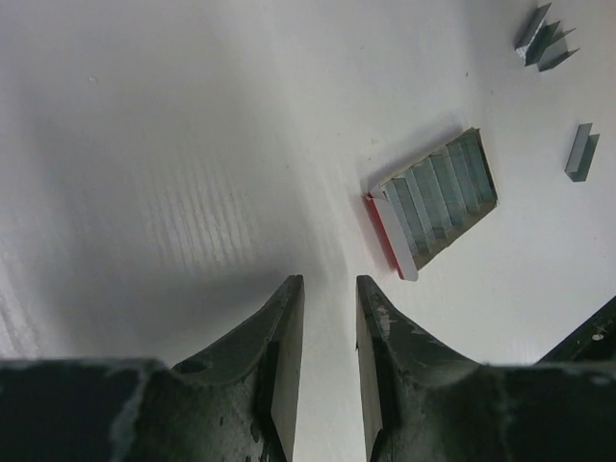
<question>In terms of distance to the camera, which is greater: the surface at (x=423, y=37) or the surface at (x=291, y=67)?</question>
<answer>surface at (x=423, y=37)</answer>
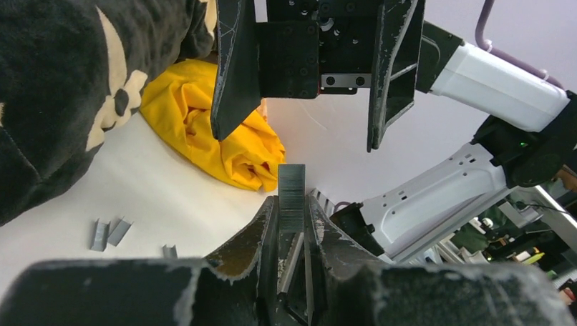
<question>In terms of distance to the camera, which is greater: the surface at (x=270, y=144) or the surface at (x=117, y=224)?</question>
<answer>surface at (x=270, y=144)</answer>
